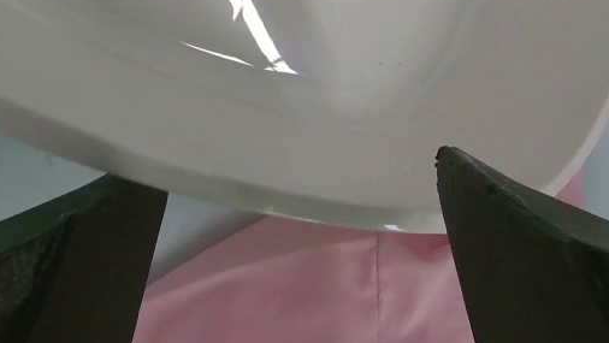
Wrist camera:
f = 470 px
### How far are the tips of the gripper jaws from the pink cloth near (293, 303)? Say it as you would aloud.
four inches

